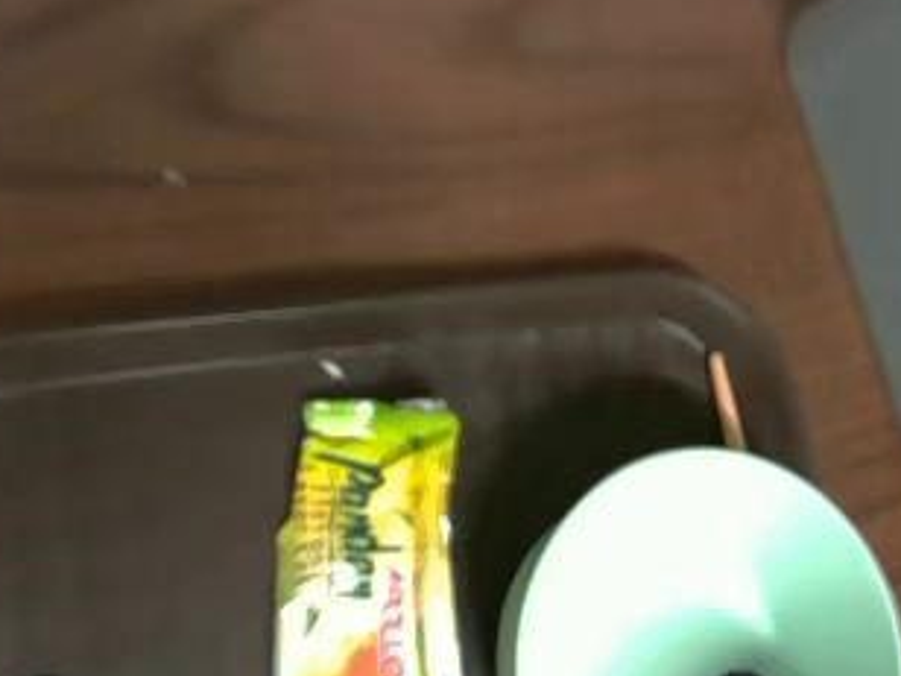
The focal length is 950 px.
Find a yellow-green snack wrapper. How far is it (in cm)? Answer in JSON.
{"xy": [378, 636], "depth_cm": 26.7}
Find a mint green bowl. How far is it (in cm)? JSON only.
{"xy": [642, 592], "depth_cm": 29.7}
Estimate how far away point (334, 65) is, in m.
0.314
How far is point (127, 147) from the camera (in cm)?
29.2
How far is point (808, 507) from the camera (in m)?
0.271
